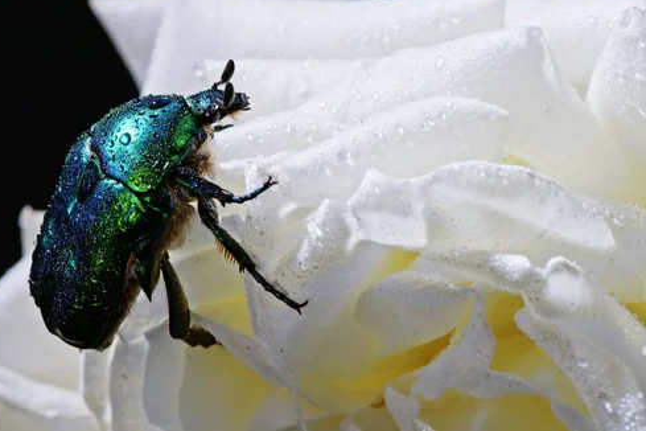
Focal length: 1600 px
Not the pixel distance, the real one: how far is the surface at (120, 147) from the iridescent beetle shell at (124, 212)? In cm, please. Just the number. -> 0.4
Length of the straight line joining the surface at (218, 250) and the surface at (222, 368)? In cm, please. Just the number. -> 0.8
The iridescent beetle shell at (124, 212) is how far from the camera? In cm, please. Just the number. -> 8.8
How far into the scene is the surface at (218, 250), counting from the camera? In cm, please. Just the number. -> 8.8
